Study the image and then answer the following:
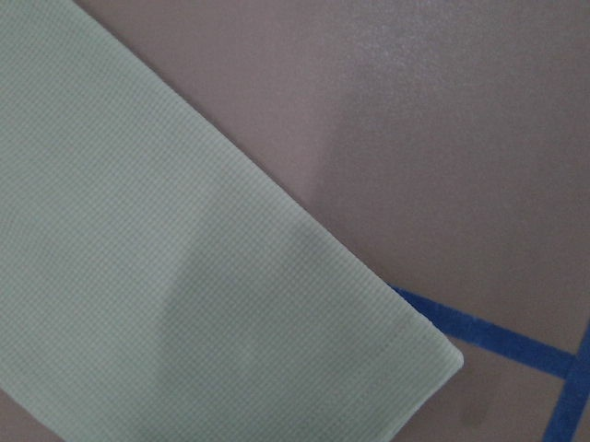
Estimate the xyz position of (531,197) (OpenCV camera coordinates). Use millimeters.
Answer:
(88, -8, 160)

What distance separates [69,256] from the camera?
16.8 cm

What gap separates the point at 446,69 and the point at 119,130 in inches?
5.07

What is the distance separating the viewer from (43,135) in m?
0.17

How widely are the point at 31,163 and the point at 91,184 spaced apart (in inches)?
1.02

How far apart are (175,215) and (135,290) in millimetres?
33

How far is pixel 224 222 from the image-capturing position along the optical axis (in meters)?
0.17

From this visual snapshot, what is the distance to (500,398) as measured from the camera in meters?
0.16

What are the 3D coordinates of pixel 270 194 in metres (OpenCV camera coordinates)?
(-0.010, -0.010, 0.164)

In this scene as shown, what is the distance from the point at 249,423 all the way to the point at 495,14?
183 mm

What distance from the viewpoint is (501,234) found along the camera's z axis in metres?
0.16

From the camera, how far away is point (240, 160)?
0.539 ft

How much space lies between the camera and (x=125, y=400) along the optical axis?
167 millimetres

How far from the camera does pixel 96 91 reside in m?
0.17

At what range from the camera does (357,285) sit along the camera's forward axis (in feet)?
0.53

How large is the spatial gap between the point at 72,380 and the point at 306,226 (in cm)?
11.1

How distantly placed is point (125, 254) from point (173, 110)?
0.195ft

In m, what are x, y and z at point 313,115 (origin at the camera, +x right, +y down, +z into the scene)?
(0.007, -0.040, 0.164)
